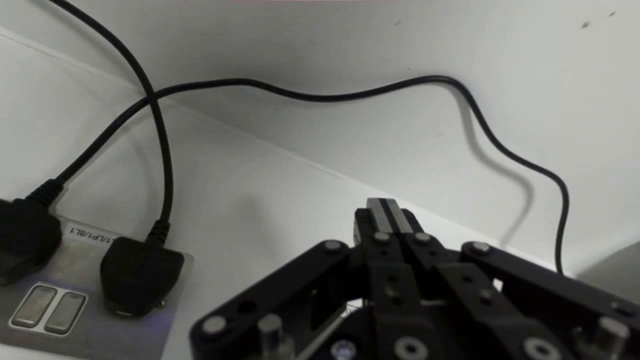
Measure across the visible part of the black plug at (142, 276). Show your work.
Real size ~ 5.2 cm
Endpoints: (125, 237), (155, 306)
Size in pixels = sqrt((155 - 125)**2 + (306 - 237)**2) = 75 px
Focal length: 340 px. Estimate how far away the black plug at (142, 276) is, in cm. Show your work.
Depth = focal length * real size / size in pixels = 340 * 5.2 / 75 = 23.6 cm
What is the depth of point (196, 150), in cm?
34.3
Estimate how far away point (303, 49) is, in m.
0.315
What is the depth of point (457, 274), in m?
0.099
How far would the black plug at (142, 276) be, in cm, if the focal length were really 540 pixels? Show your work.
Depth = focal length * real size / size in pixels = 540 * 5.2 / 75 = 37.4 cm
